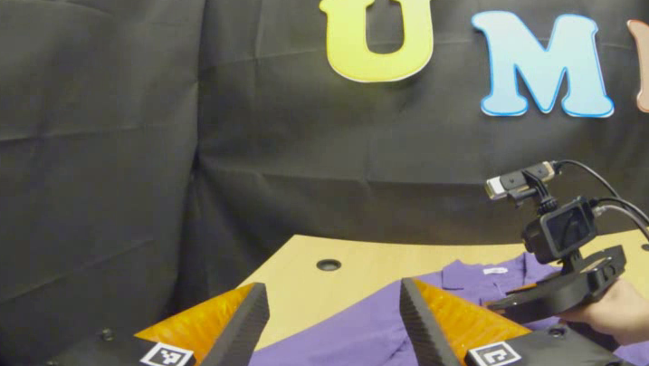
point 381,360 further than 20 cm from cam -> yes
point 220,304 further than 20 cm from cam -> no
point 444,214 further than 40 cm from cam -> yes
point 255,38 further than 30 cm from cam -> yes
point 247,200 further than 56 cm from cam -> yes
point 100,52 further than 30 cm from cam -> yes
